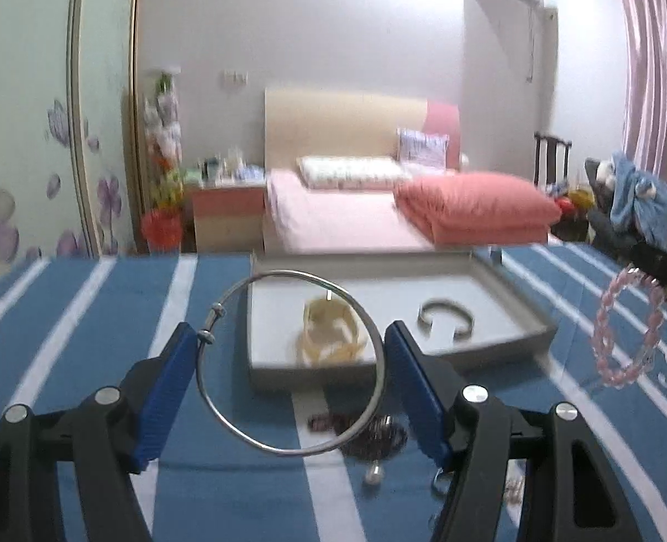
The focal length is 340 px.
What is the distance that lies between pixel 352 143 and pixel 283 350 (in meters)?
2.125

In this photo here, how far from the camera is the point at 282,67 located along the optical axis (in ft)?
6.331

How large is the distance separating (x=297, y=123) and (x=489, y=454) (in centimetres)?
226.5

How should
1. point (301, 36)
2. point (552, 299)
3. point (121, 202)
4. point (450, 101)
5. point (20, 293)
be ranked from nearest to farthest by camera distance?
point (20, 293) → point (552, 299) → point (121, 202) → point (301, 36) → point (450, 101)

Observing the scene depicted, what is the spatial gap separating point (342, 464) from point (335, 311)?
0.525 ft

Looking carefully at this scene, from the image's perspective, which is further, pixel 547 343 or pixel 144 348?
pixel 547 343

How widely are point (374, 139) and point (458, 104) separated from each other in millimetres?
837

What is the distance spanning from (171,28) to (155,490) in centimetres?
241.1

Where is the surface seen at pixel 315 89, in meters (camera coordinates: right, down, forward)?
(-0.094, -1.213, 2.053)

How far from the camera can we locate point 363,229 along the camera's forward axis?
1451 millimetres

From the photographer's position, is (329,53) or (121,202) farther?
(329,53)

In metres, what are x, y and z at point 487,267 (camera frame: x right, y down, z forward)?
(0.224, -0.001, 0.457)

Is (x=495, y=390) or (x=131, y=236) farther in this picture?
(x=131, y=236)

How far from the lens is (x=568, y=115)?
2263 mm

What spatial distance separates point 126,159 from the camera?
5.705 ft

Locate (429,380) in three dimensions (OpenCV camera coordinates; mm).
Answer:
(26, 30, 87)

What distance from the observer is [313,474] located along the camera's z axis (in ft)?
0.676

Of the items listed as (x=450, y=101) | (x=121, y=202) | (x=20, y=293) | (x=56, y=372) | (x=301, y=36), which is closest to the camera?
(x=56, y=372)

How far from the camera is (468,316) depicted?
378 millimetres

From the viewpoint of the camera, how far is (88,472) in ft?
0.147

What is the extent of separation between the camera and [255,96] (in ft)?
6.490

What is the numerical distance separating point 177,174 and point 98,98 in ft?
2.476

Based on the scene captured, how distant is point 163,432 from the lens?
3.01 inches
